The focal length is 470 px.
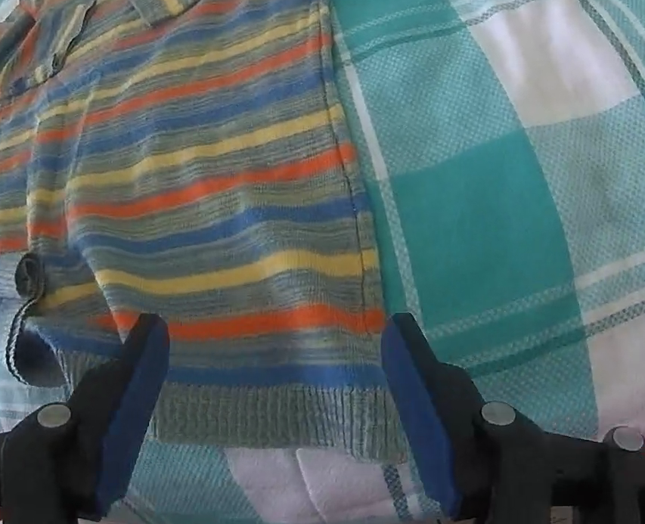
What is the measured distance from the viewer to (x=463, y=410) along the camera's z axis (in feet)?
0.272

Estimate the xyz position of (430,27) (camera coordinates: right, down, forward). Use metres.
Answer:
(0.065, -0.131, 0.238)

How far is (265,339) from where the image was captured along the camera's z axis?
211mm

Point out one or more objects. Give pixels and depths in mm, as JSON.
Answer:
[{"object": "hem", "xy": [273, 410], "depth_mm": 208}]

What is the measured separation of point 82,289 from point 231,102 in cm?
14.0

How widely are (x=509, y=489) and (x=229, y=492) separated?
198 millimetres

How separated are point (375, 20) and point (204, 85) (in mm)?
115

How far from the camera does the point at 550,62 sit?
206 mm

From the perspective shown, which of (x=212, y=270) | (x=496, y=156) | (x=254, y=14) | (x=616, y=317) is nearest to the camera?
(x=616, y=317)

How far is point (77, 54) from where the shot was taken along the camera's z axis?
13.36 inches

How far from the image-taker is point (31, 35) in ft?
1.216

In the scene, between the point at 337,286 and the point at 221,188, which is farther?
the point at 221,188

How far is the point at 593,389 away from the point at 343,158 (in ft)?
0.532

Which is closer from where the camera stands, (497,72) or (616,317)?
(616,317)

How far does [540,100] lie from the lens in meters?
0.203

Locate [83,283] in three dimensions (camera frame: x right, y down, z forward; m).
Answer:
(-0.137, 0.016, 0.244)

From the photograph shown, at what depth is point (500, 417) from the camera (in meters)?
0.079

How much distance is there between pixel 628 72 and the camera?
0.190 m
